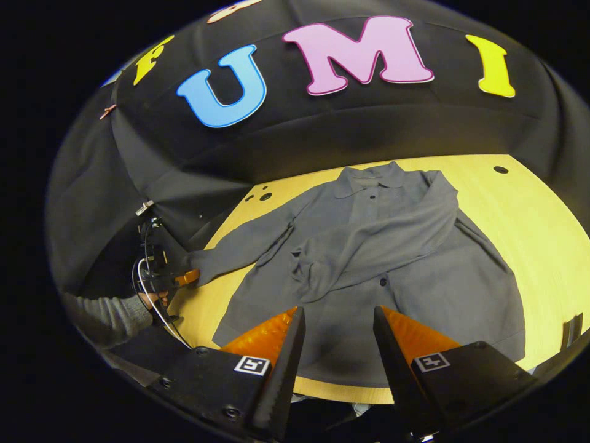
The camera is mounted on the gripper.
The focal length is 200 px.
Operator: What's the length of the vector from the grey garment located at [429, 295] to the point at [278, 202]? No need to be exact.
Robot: approximately 55 cm
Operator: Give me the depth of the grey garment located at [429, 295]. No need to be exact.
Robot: approximately 23 cm
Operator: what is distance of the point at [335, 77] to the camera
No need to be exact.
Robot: approximately 39 cm
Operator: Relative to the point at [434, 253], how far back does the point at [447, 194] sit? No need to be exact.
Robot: approximately 7 cm
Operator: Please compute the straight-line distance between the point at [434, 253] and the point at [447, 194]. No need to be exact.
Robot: approximately 18 cm
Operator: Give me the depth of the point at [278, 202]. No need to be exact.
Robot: approximately 67 cm
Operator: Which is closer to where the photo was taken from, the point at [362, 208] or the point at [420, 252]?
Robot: the point at [420, 252]
